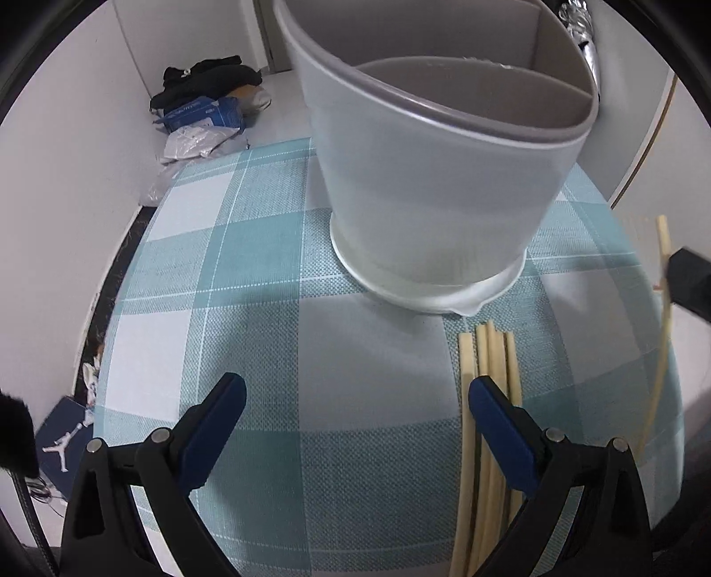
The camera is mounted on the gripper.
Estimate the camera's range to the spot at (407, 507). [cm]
9 centimeters
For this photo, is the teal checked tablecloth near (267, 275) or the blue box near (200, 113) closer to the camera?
the teal checked tablecloth
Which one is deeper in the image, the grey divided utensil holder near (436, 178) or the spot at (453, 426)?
the spot at (453, 426)
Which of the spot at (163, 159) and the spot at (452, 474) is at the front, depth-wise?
the spot at (452, 474)
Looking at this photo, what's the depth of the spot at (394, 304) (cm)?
14 centimeters
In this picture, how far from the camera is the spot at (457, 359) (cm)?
13 centimeters
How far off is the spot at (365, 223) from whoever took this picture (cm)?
10 centimeters
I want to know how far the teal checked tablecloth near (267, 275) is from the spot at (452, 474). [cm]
15 centimeters
